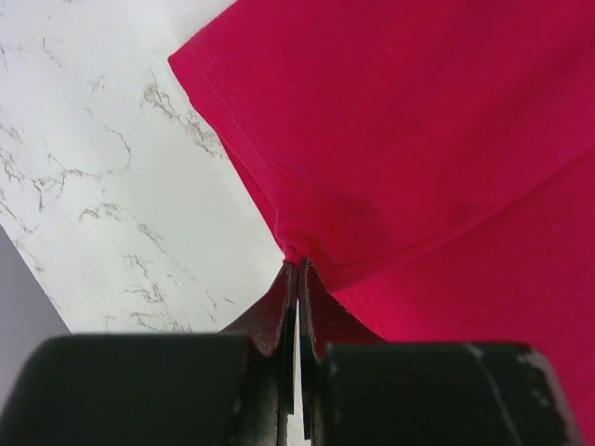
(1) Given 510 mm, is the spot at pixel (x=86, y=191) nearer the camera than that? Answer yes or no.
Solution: yes
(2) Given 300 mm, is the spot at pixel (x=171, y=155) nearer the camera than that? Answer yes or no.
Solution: yes
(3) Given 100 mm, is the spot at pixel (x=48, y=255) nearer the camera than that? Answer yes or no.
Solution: no
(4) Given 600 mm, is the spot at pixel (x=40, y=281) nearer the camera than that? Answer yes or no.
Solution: yes
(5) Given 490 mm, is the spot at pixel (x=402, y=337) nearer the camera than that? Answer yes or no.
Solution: yes
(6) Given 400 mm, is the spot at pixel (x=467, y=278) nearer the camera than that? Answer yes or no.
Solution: yes
